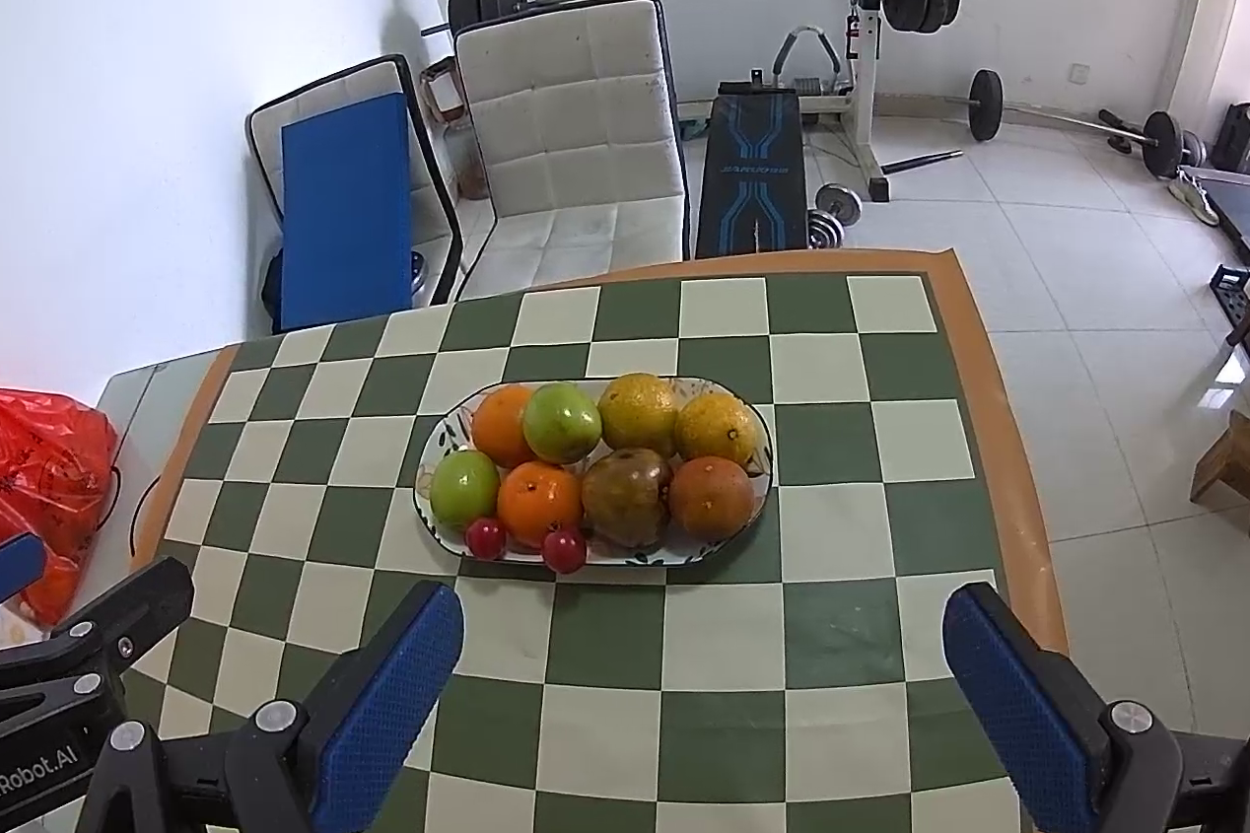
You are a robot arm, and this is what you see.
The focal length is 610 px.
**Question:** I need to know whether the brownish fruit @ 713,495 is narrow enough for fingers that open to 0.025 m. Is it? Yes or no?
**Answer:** No.

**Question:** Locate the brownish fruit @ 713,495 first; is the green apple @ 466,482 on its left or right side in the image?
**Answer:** Left.

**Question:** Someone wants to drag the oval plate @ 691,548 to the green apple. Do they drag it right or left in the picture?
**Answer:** Left.

